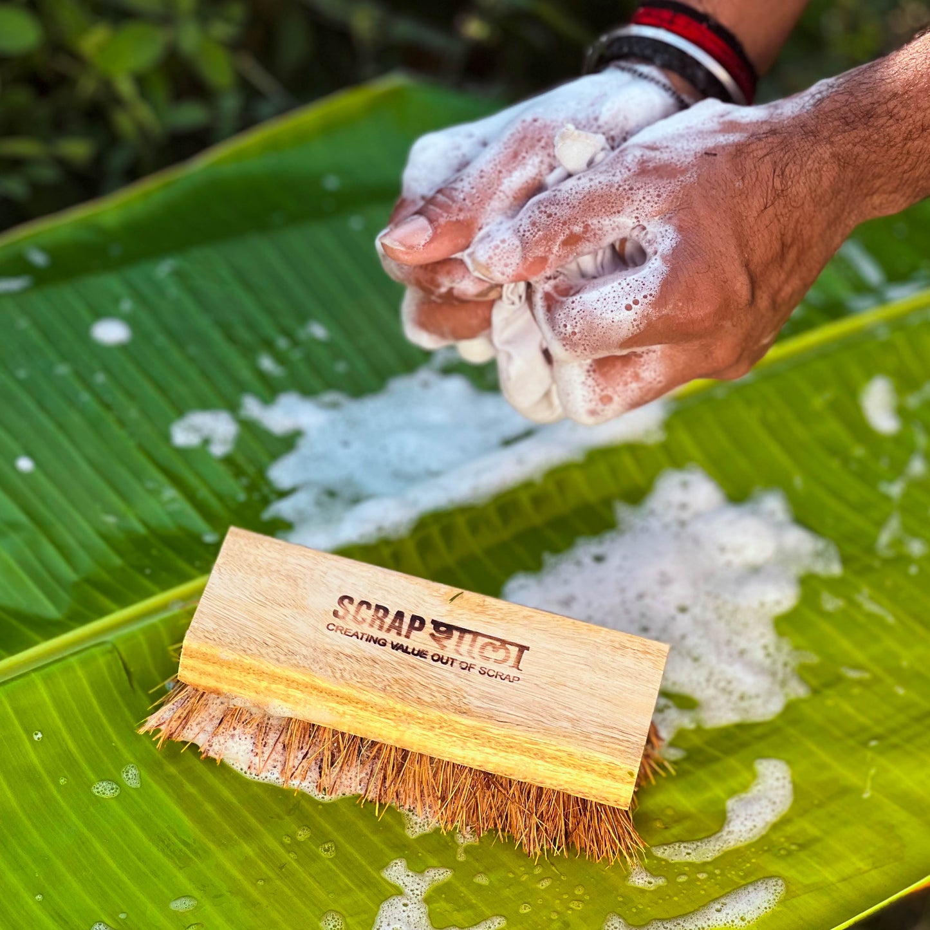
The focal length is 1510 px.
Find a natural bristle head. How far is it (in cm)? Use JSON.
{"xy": [401, 777], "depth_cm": 48.9}
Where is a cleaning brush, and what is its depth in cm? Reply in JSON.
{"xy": [416, 698], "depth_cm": 46.6}
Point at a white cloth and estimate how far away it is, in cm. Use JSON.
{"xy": [518, 307], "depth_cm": 51.8}
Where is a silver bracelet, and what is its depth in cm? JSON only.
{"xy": [674, 44], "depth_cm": 54.5}
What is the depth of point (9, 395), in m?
0.583
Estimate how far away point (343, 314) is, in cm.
64.8
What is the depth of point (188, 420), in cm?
59.5
